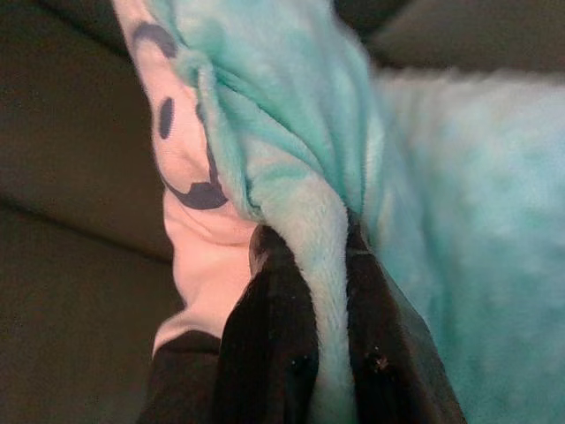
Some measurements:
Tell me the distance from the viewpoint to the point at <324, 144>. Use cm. I'd say 10.3 cm.
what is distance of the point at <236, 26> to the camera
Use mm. The camera is 99 mm from the point at <236, 26>.
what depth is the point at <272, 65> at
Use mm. Roughly 101 mm.
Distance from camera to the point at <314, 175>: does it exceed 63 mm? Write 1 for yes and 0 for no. 1
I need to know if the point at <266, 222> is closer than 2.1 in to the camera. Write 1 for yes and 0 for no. 0
